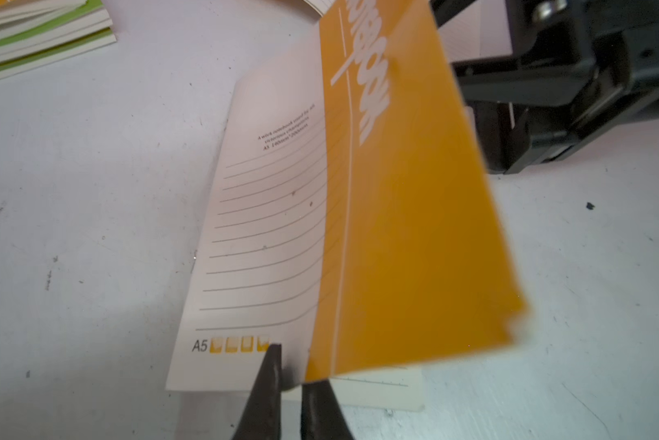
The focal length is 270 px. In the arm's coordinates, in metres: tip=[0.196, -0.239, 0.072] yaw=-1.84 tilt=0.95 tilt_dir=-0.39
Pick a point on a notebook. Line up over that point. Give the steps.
Notebook: at (12, 18)
Going straight down, the gripper lands at: (270, 359)
Offset right in the image: about -0.183 m
Offset up in the image: about 0.189 m
Image right, in the arm's axes = (cos(yaw), sin(yaw)) = (cos(-1.84), sin(-1.84)) = (-0.266, -0.964)
Image up, in the arm's axes = (-sin(yaw), cos(yaw)) = (0.964, -0.266)
Move = offset right * image right + offset up * image up = -0.183 * (-0.266, -0.964) + 0.189 * (0.964, -0.266) = (0.231, 0.126) m
Target = tip + move = (0.196, -0.239) + (0.231, 0.126) = (0.427, -0.113) m
Length of the move = sqrt(0.231^2 + 0.126^2) = 0.263 m
Lined up before moving (within 0.02 m)? 0.263 >= 0.02, so no
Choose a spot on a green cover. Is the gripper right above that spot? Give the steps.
Green cover: at (93, 4)
Going straight down, the gripper lands at: (270, 359)
Offset right in the image: about -0.142 m
Offset up in the image: about 0.218 m
Image right, in the arm's axes = (cos(yaw), sin(yaw)) = (cos(-1.84), sin(-1.84)) = (-0.266, -0.964)
Image up, in the arm's axes = (-sin(yaw), cos(yaw)) = (0.964, -0.266)
Move = offset right * image right + offset up * image up = -0.142 * (-0.266, -0.964) + 0.218 * (0.964, -0.266) = (0.248, 0.079) m
Target = tip + move = (0.196, -0.239) + (0.248, 0.079) = (0.444, -0.160) m
Length of the move = sqrt(0.248^2 + 0.079^2) = 0.260 m
Lined up (within 0.02 m)? 0.260 >= 0.02, so no
